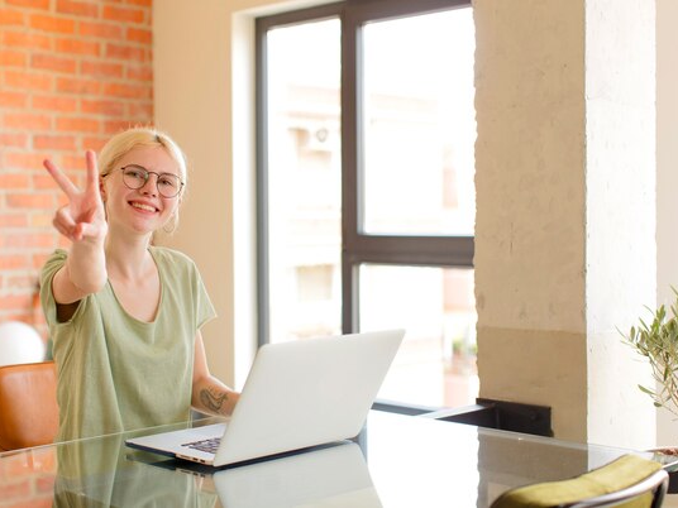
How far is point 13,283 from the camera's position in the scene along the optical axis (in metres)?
4.01

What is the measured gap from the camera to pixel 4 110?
157 inches

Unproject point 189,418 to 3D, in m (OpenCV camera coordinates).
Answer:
(-0.35, 0.38, 2.37)

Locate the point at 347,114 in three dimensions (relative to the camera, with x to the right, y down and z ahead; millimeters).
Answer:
(32, -543, 3958)

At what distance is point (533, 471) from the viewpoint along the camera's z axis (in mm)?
1661

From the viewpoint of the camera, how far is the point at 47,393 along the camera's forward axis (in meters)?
2.42

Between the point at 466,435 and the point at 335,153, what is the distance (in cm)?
235

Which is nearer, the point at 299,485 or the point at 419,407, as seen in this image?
the point at 299,485

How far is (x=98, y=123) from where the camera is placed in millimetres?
4297

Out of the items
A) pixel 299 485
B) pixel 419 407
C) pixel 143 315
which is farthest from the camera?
pixel 419 407

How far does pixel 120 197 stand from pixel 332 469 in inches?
35.5

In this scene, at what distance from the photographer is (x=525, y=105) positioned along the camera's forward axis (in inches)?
101

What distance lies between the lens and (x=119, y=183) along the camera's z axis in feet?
7.53

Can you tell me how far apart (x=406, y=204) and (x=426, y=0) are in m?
0.84

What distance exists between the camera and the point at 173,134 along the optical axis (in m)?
4.45

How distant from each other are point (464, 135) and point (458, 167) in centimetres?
12

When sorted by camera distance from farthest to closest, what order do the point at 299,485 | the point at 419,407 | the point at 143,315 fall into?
the point at 419,407
the point at 143,315
the point at 299,485

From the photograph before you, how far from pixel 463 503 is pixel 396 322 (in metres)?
2.89

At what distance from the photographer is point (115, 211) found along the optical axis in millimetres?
2272

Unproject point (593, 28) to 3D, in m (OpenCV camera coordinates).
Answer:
(0.61, -0.54, 2.46)

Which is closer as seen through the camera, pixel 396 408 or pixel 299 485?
pixel 299 485

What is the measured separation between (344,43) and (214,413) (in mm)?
1993
